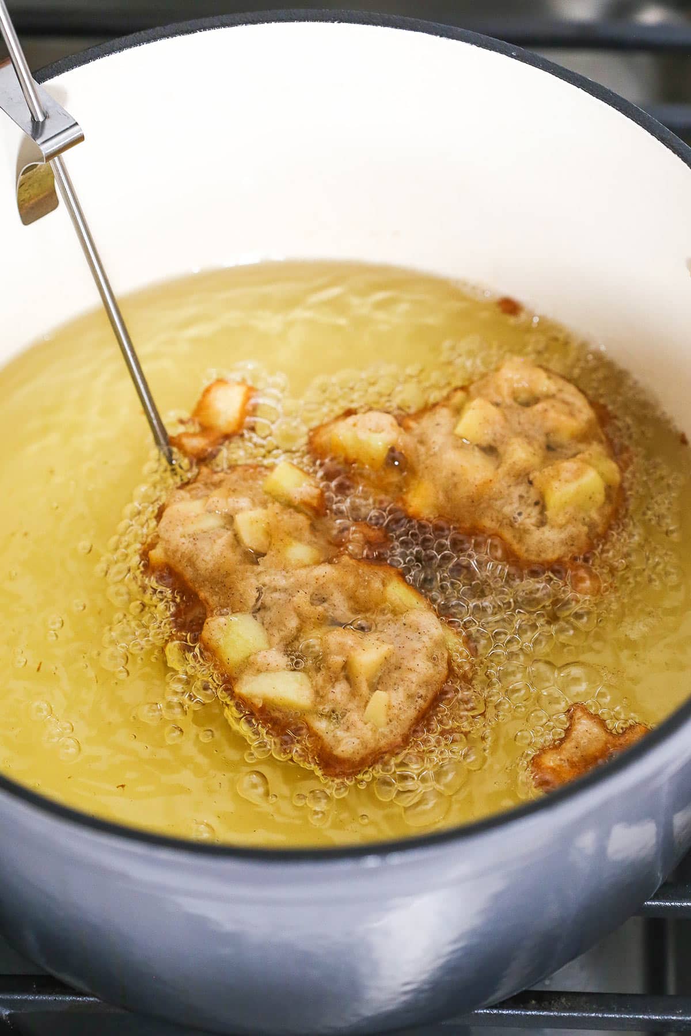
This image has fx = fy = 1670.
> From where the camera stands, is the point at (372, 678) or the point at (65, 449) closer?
the point at (372, 678)
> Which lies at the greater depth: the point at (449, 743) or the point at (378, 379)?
the point at (378, 379)
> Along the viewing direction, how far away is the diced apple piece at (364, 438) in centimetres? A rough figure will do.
46 centimeters
